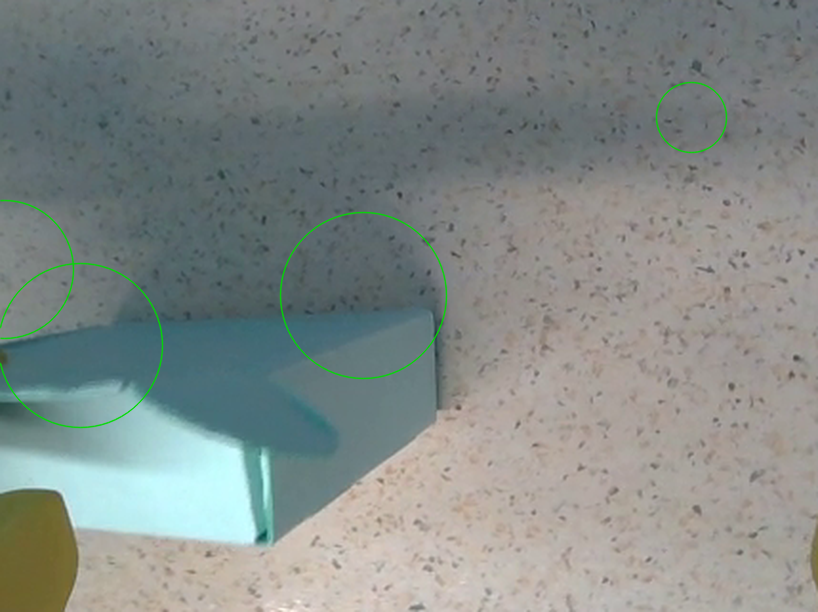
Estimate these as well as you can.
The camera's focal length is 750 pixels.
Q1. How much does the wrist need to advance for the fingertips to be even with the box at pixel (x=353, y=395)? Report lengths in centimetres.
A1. 9.9 cm

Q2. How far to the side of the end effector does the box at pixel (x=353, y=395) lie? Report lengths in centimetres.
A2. left: 2.3 cm

